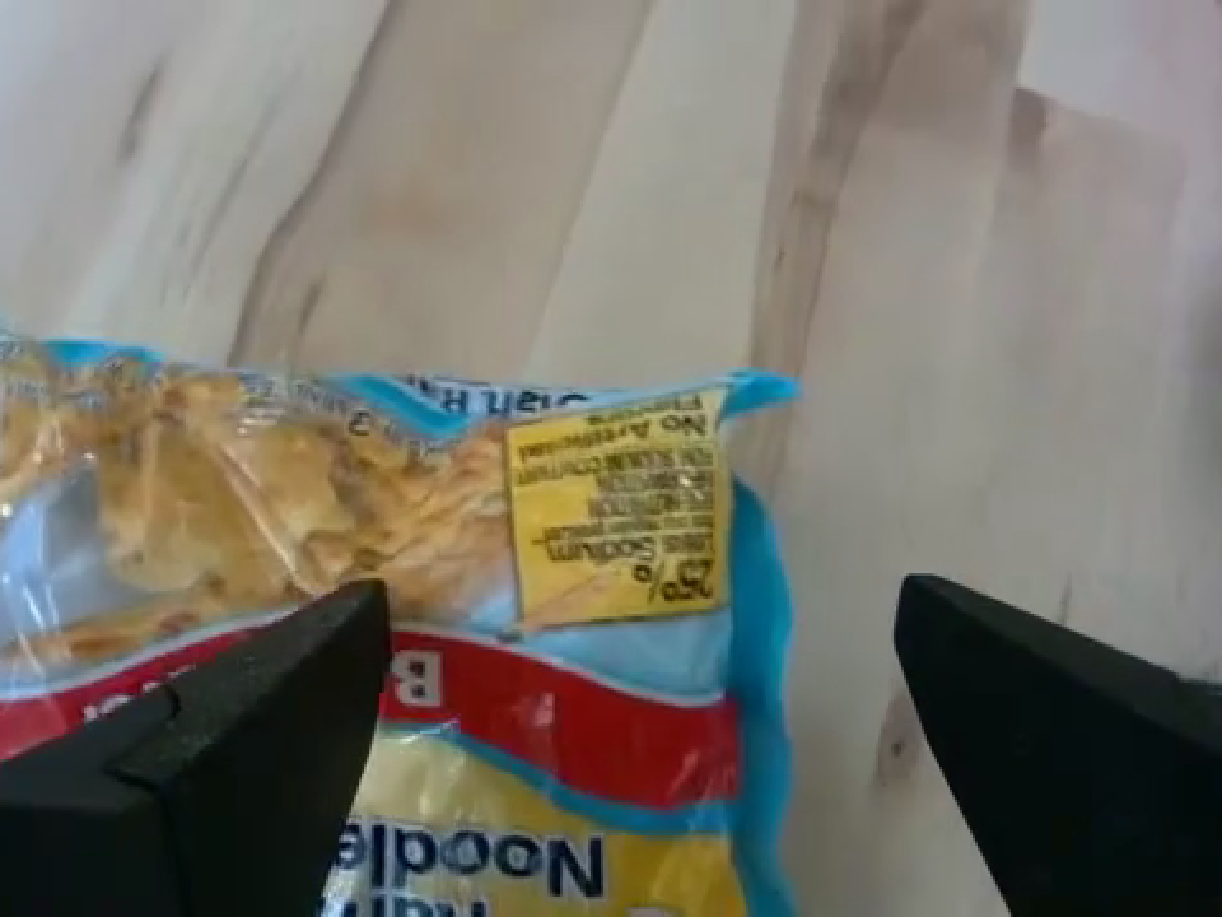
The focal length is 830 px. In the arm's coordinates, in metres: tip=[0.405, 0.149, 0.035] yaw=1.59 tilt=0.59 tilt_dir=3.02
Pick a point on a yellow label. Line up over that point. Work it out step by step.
Yellow label: at (619, 513)
Spot straight below the gripper: (640, 612)
Offset right in the picture ≈ -0.003 m
Offset up in the picture ≈ 0.013 m
Picture right, in the arm's axes = (cos(yaw), sin(yaw)) = (cos(1.59), sin(1.59)) = (-0.019, 1.000)
Picture up, in the arm's axes = (-sin(yaw), cos(yaw)) = (-1.000, -0.019)
Move = offset right × picture right + offset up × picture up = -0.003 × (-0.019, 1.000) + 0.013 × (-1.000, -0.019) = (-0.013, -0.003) m
Goal = tip + move = (0.405, 0.149) + (-0.013, -0.003) = (0.392, 0.146) m
Distance to move = √((-0.013)² + (-0.003)²) = 0.013 m
Lined up before the move (within 0.02 m)? 0.013 < 0.02, so yes
